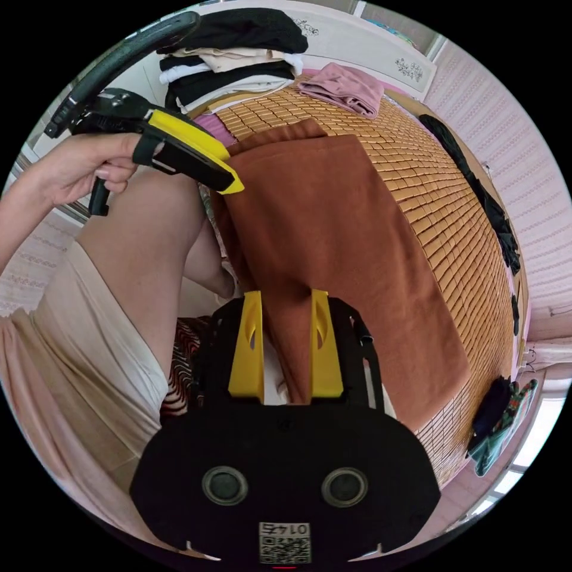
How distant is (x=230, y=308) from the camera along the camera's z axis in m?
0.098

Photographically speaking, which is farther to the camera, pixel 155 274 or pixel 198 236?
pixel 198 236

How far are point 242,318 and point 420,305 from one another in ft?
0.756

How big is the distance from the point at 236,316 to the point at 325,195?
0.578ft

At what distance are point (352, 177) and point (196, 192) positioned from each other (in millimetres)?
255

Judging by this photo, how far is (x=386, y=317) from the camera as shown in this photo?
6.96 inches

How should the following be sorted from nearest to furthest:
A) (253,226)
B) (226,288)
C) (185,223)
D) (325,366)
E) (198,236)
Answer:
1. (325,366)
2. (253,226)
3. (185,223)
4. (198,236)
5. (226,288)

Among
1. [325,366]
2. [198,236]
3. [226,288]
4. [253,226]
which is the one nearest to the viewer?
[325,366]

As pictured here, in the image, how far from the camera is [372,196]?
0.194 metres

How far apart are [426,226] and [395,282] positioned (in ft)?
0.692

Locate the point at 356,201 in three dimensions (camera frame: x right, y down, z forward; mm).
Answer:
(90, -117, 188)

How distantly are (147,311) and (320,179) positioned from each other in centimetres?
27.3

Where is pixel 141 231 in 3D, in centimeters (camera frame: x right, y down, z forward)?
(-18.7, -7.8, 15.8)

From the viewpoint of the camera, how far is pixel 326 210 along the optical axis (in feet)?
0.593

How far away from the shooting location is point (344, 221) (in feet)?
0.600

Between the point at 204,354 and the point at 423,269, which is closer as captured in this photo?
the point at 204,354

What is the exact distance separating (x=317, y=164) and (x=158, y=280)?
0.265m

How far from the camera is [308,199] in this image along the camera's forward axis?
0.178 m

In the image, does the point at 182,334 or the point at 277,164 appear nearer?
the point at 277,164

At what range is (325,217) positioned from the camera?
0.590ft

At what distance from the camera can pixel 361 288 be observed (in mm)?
176

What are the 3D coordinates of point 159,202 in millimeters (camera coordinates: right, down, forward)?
(-185, -130, 179)

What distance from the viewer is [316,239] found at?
17.4cm
